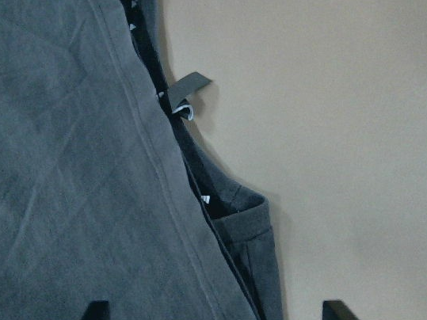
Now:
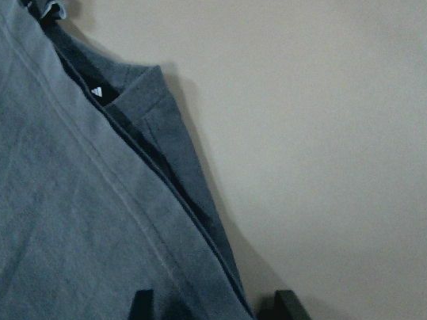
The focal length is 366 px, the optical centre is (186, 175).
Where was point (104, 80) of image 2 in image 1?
[214, 191]
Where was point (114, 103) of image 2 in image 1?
[222, 220]
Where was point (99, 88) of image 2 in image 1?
[208, 196]
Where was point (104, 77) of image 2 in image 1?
[216, 188]
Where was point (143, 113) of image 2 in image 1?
[246, 239]
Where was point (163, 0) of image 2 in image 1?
[283, 131]
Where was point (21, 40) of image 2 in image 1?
[149, 129]
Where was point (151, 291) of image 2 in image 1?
out of view
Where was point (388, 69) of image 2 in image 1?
out of view
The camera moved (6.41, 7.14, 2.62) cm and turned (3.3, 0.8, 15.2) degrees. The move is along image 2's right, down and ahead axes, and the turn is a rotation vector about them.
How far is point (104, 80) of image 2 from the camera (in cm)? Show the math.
Match in image 1: (214, 191)
Lens distortion: small
Corrected for the turn = (214, 191) rotated by (-3.3, -0.8, -15.2) degrees = (215, 205)
Shift in y = 205 - 80 = 125 px
Pixels from centre = 205 - 175 = 30 px
Depth = (focal length × move down - pixels from centre × move ahead) / shift = (366 × 7.14 - 30 × 2.62) / 125 = (2613.24 - 78.6) / 125 = 2534.64 / 125 = 20.3 cm
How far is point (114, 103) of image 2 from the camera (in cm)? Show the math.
Match in image 1: (222, 220)
Lens distortion: small
Corrected for the turn = (222, 220) rotated by (-3.3, -0.8, -15.2) degrees = (231, 231)
Shift in y = 231 - 103 = 128 px
Pixels from centre = 231 - 175 = 56 px
Depth = (focal length × move down - pixels from centre × move ahead) / shift = (366 × 7.14 - 56 × 2.62) / 128 = (2613.24 - 146.72) / 128 = 2466.52 / 128 = 19.3 cm
